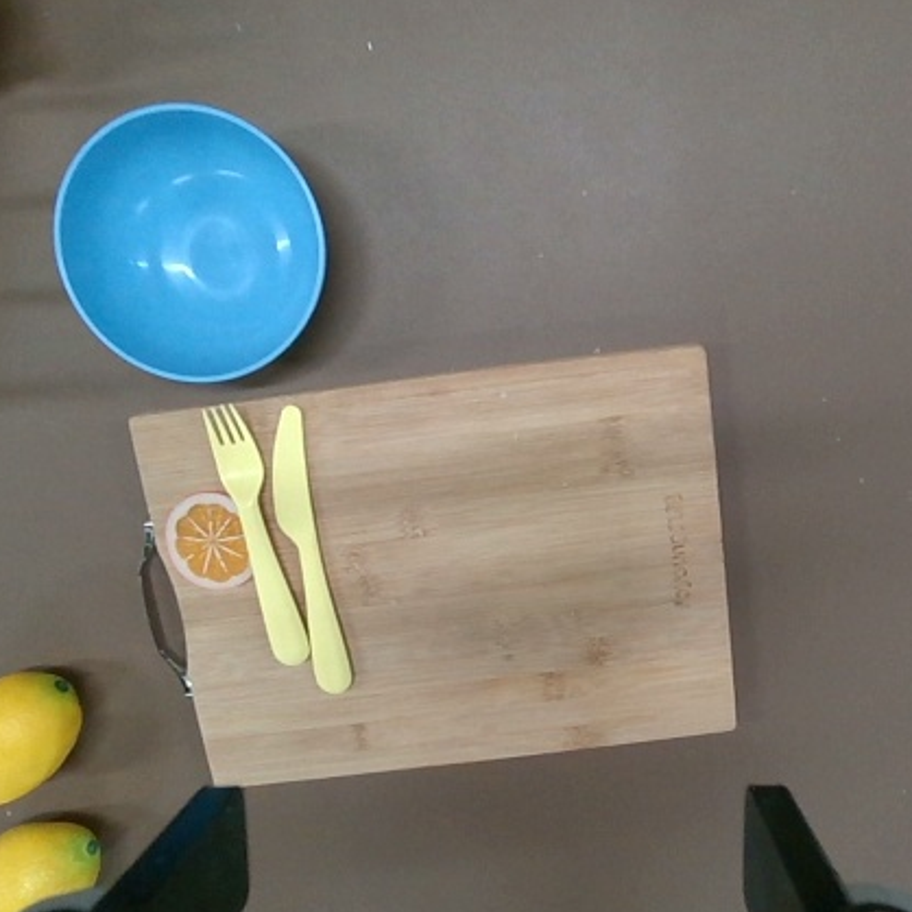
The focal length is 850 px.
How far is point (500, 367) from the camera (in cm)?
47.6
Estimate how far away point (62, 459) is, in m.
0.490
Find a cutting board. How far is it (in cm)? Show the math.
Position in the image: (478, 564)
Opposite edges: (178, 601), (721, 536)
Size in pixels = √((721 − 178)² + (601 − 536)²) = 547 px
Actual size ≈ 32.2 cm
Distance from the camera = focal length × actual size / size in pixels = 850 × 32.2 / 547 = 50.0 cm
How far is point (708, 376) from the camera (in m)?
0.484
